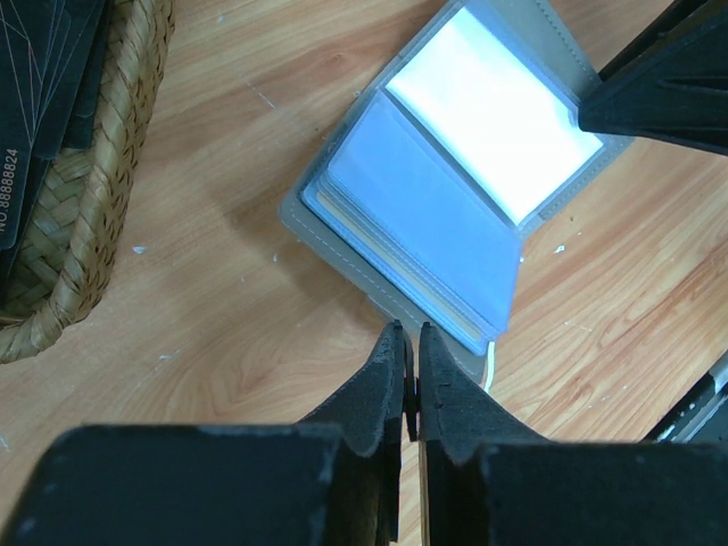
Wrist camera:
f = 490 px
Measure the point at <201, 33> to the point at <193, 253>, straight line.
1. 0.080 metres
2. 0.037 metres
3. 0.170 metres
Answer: 1
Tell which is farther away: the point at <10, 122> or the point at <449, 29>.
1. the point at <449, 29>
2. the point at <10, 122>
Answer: 1
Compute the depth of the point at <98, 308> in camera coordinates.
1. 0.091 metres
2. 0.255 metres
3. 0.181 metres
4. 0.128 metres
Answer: 3
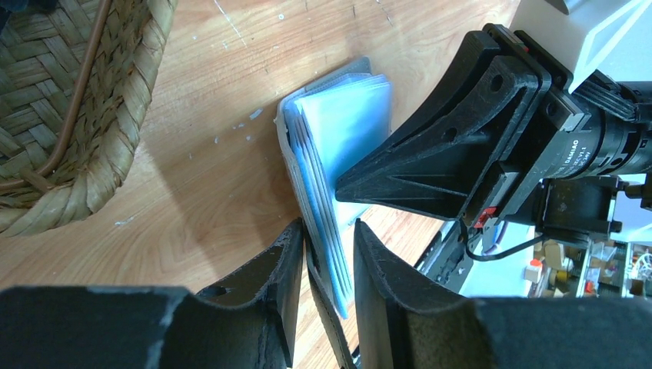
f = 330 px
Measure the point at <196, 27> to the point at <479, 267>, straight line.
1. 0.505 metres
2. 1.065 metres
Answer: 1
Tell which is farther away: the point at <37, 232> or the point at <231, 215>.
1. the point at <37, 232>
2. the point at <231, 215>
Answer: 2
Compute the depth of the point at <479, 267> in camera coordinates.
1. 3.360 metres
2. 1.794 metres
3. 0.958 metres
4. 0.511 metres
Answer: 4
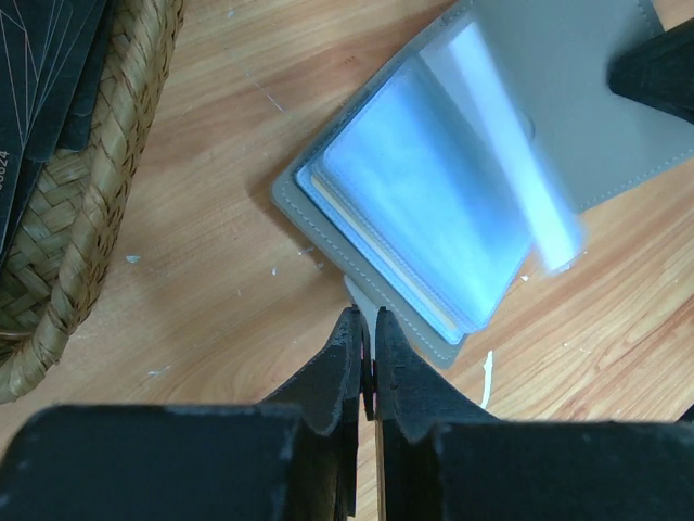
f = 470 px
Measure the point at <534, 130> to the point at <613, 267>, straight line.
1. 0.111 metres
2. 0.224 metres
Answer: 1
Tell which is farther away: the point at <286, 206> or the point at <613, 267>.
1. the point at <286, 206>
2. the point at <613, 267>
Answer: 2
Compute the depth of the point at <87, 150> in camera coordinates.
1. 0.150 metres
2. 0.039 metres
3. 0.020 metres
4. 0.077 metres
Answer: 1
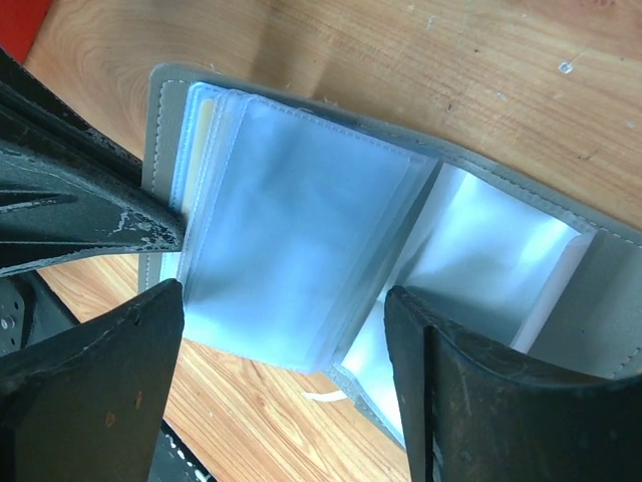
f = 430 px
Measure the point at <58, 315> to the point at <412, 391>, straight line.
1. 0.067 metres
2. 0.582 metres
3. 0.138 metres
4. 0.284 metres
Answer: 4
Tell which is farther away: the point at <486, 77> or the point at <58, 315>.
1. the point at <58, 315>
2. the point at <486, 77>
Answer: 1
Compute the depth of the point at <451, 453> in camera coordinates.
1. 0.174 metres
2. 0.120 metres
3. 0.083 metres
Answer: 3
